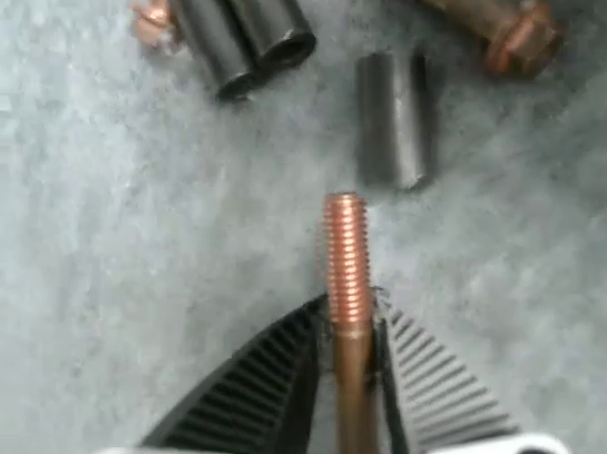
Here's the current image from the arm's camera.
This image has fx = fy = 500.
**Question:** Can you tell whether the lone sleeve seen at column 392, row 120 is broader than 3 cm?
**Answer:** no

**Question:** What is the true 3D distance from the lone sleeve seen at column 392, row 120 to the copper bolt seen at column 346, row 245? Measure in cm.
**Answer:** ~3.3 cm

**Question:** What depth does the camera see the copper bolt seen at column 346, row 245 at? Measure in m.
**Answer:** ~0.113 m

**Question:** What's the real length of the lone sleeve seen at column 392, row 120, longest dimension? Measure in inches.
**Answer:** ~1.3 in

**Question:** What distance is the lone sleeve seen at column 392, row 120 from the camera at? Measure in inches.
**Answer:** ~4.8 in

